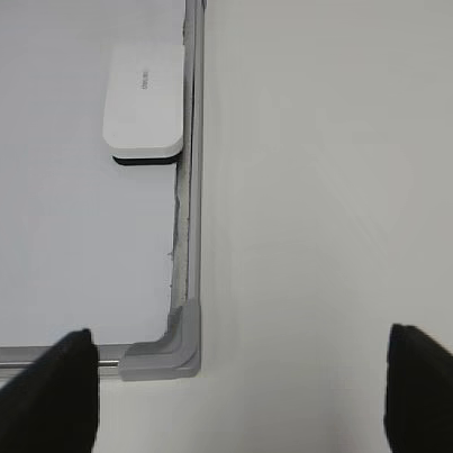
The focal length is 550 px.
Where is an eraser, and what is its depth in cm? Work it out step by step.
Location: (145, 98)
Edge pixels: (105, 103), (183, 103)
Size in the image = 183 - 105 = 78 px
Actual size ~ 6.2 cm
Distance = focal length * actual size / size in the image = 550 * 6.2 / 78 = 43.7 cm
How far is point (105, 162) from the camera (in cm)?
43.0
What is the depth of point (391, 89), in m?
0.491
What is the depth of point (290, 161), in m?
0.439
